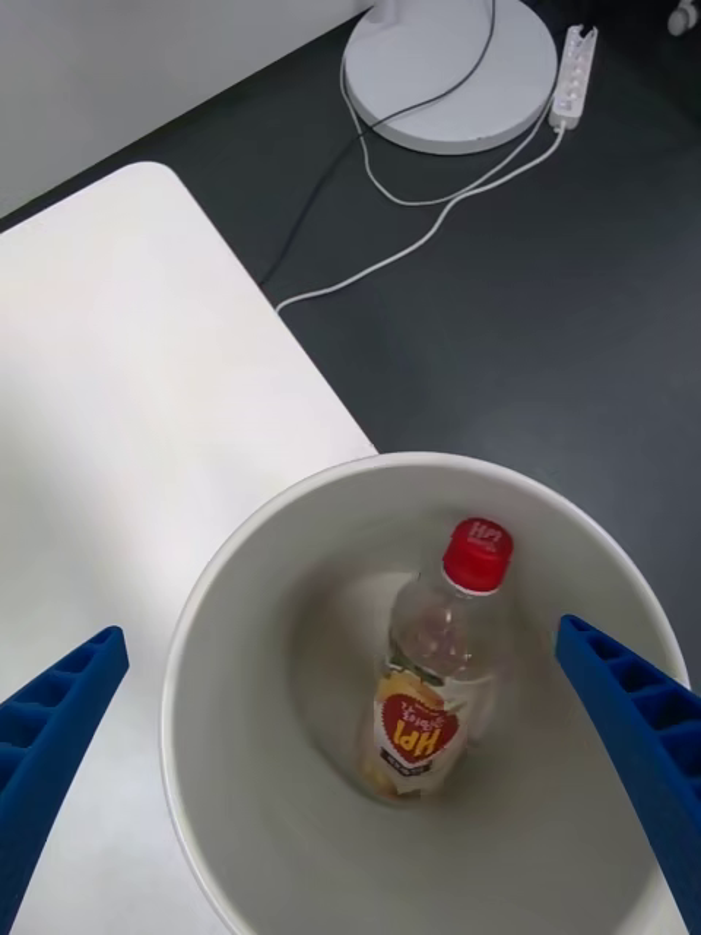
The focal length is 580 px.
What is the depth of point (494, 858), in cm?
27.5
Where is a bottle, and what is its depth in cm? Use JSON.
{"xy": [438, 669], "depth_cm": 29.9}
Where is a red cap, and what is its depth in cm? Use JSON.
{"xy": [475, 552], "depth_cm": 27.3}
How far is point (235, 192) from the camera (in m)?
1.53
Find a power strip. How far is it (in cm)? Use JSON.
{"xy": [577, 53], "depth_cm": 153.6}
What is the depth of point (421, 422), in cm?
128.3
